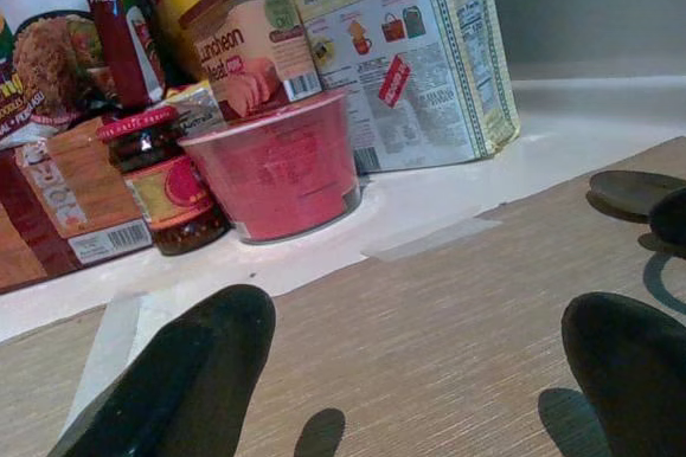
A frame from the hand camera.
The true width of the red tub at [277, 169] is 0.10 meters.
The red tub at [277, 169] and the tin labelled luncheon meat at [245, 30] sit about 0.09 meters from each other.
